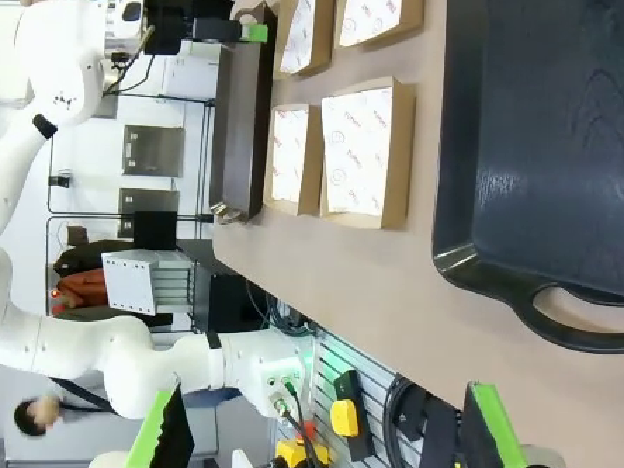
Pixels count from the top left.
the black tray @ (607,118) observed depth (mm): 278
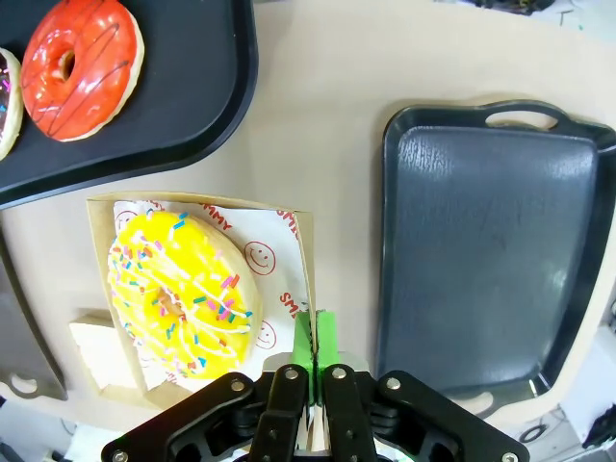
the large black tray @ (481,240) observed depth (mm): 334
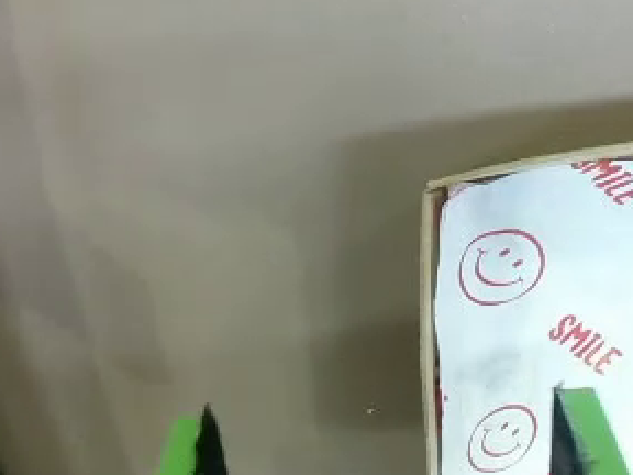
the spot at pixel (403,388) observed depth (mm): 175
